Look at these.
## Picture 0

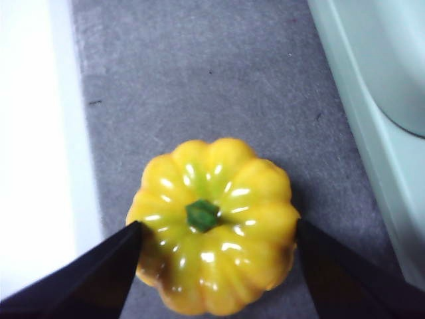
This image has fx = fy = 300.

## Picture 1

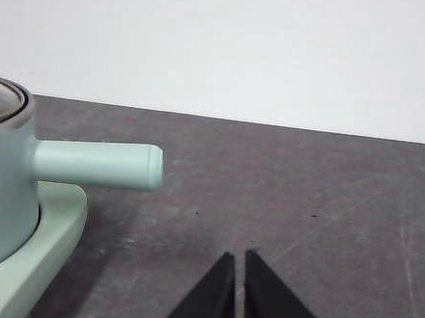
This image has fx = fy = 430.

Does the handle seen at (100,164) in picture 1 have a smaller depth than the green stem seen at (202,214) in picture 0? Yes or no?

no

